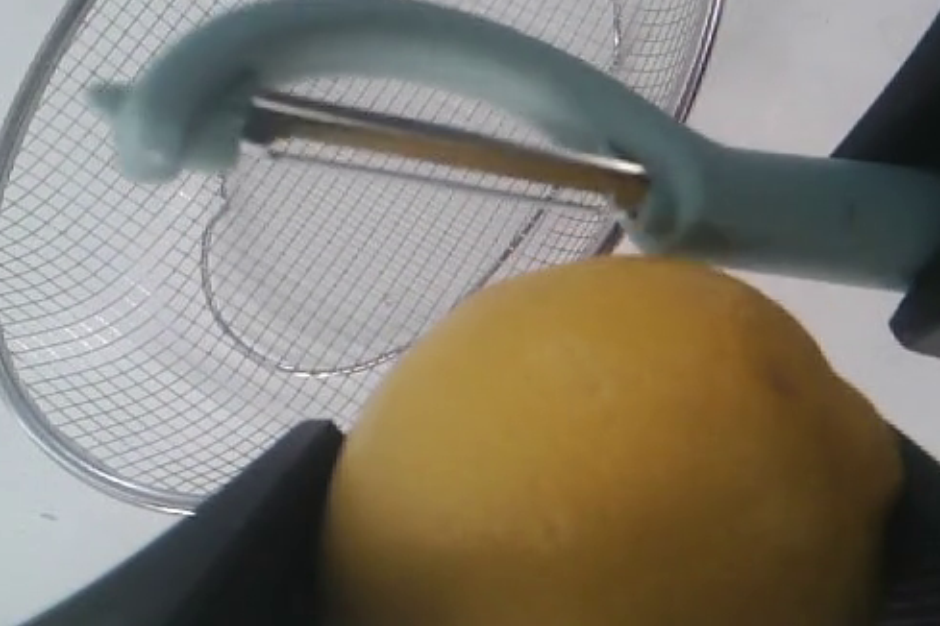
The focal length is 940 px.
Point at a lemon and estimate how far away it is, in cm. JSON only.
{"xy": [610, 505], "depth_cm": 9.0}
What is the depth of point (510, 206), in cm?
36.3
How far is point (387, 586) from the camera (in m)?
0.093
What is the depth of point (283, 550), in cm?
9.6
